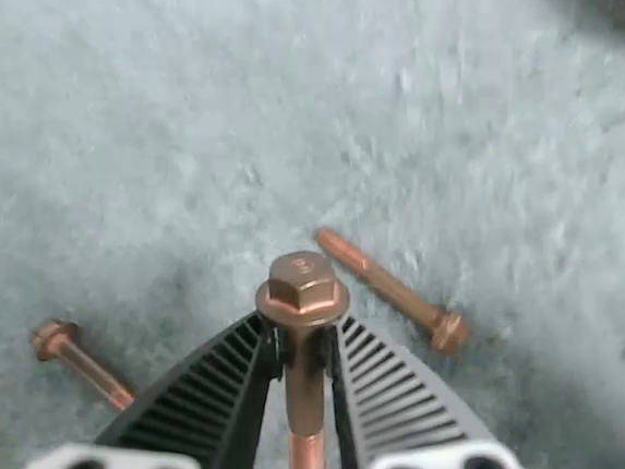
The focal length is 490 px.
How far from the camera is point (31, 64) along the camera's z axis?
0.264 metres

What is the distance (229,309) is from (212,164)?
7.0cm

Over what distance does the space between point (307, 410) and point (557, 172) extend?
0.159 meters

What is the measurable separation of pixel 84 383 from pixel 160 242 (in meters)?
0.070

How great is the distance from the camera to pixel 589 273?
202mm

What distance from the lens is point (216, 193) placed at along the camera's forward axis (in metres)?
0.232

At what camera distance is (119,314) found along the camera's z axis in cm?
22.4

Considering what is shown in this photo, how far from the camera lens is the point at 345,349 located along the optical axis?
0.100 meters

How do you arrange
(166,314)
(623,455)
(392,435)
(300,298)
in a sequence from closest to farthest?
(392,435) < (300,298) < (623,455) < (166,314)

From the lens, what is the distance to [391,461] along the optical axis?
2.82 inches

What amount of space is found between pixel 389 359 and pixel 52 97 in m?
0.241

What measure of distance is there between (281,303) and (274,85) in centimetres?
16.1

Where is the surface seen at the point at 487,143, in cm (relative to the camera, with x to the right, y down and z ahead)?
(7.7, -4.0, 22.1)

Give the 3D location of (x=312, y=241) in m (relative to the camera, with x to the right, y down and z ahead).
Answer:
(0.000, 0.003, 0.220)

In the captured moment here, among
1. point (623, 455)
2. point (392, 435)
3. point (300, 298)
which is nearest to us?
point (392, 435)

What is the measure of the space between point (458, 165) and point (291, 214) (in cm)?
7.8

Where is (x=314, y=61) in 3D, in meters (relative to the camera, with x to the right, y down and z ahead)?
(0.001, -0.084, 0.242)

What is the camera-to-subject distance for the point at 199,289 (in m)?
0.222

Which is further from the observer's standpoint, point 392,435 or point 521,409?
point 521,409

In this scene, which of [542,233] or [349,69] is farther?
[349,69]

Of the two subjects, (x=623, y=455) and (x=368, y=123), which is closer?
(x=623, y=455)

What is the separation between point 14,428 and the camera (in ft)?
0.709

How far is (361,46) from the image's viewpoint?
240 mm
